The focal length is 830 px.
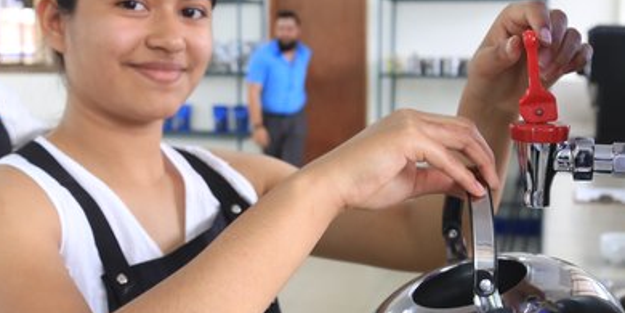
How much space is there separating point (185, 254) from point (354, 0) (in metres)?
6.81

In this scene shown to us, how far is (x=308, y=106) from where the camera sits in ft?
25.6

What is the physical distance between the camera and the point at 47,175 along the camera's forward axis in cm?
92

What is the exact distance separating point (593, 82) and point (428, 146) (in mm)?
3177

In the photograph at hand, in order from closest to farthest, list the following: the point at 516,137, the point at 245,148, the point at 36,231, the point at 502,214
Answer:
the point at 516,137 → the point at 36,231 → the point at 502,214 → the point at 245,148

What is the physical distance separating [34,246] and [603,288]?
53 centimetres

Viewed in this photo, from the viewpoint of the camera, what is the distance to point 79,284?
89 centimetres

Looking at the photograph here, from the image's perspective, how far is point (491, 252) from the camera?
60cm

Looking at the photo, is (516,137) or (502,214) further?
(502,214)

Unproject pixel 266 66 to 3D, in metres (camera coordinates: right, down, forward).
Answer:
(-0.34, -0.66, 6.15)

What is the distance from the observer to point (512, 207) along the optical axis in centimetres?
548

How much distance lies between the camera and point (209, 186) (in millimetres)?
1107

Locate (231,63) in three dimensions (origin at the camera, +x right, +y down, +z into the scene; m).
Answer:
(-0.76, -0.87, 7.76)

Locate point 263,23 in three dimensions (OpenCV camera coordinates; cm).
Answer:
(-46, -125, 779)

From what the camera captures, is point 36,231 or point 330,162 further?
point 36,231

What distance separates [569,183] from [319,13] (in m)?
4.50

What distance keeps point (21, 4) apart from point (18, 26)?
0.23 m

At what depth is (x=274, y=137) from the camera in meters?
6.28

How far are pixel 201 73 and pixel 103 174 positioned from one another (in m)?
0.17

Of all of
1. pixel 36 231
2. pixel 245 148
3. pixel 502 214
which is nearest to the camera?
pixel 36 231

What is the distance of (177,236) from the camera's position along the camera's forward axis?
1.04m

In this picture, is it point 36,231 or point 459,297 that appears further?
point 36,231

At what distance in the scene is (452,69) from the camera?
23.6 ft
